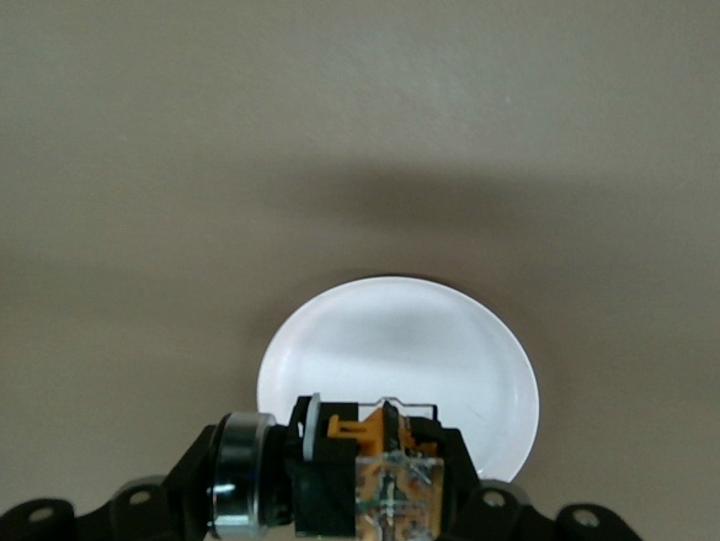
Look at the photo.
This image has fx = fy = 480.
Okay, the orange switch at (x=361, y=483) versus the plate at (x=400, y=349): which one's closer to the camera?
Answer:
The orange switch is in front.
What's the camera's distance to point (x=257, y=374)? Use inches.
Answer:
The depth is 13.3 in.
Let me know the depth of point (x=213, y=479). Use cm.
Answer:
Maybe 12.9 cm.
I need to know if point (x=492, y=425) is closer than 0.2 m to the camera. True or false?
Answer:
False.
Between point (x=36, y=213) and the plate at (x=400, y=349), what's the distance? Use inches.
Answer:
Roughly 10.5 in.
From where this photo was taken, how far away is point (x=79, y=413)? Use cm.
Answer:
Estimated at 36.9 cm.
